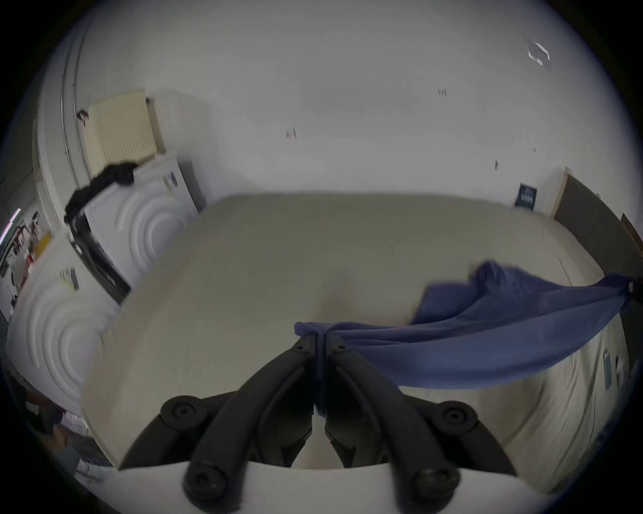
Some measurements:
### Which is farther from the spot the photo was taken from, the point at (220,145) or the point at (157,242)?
The point at (220,145) sits farther back.

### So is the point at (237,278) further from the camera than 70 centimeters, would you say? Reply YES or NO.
NO

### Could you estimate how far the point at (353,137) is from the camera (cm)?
Roughly 68.5 centimeters.

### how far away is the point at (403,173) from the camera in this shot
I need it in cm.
Estimated at 75.2 centimeters.

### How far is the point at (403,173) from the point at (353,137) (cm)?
About 27.2 centimeters apart.

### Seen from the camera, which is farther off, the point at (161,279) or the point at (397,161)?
The point at (397,161) is further.

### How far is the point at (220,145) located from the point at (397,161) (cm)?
Close to 85.7 centimeters.

